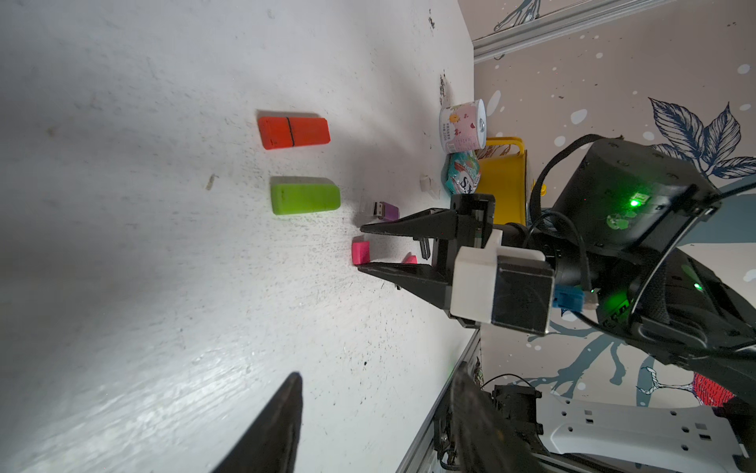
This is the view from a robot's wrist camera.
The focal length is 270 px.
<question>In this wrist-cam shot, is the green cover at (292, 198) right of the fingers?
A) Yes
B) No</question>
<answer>B) No</answer>
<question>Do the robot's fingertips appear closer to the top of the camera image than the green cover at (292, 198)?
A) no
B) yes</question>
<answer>A) no</answer>
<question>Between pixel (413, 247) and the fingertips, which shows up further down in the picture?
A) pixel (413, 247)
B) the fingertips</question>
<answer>B) the fingertips</answer>
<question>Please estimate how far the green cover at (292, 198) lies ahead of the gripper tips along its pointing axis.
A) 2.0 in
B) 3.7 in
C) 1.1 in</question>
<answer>B) 3.7 in</answer>
